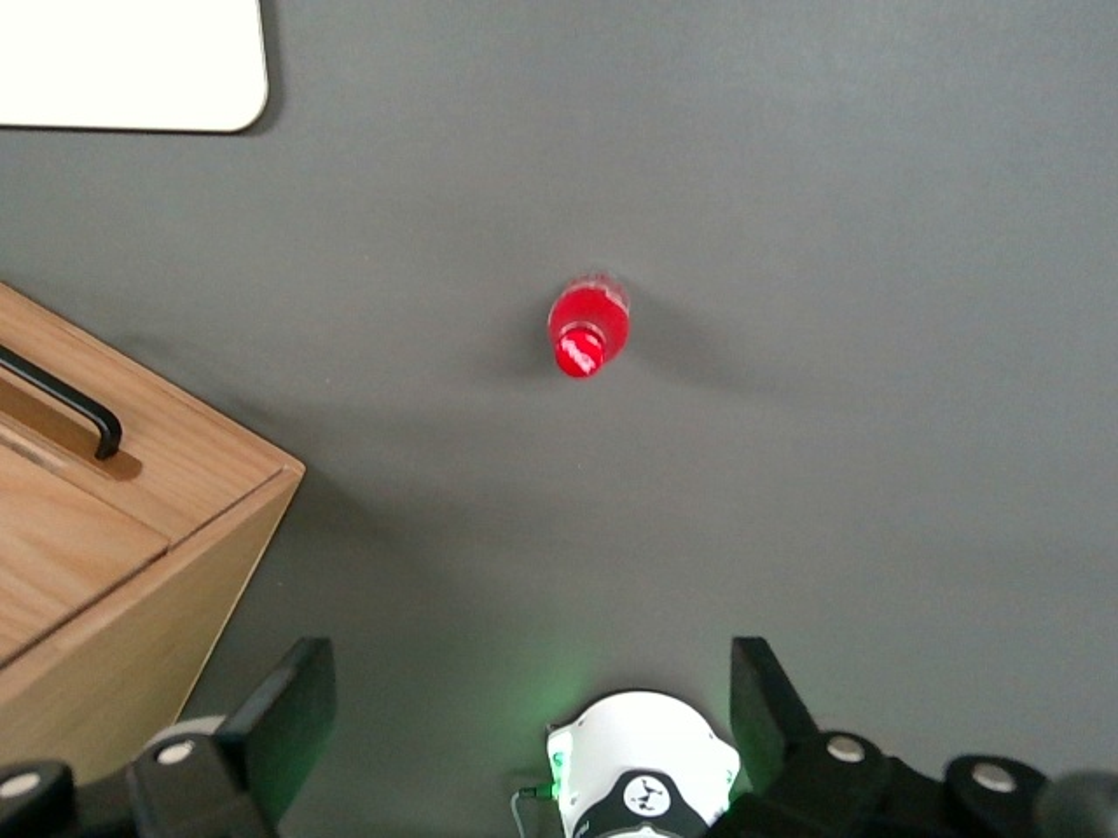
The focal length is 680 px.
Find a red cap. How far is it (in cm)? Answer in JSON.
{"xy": [580, 350], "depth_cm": 35.9}
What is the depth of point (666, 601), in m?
0.619
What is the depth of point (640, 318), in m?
0.537
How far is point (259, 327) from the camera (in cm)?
56.8
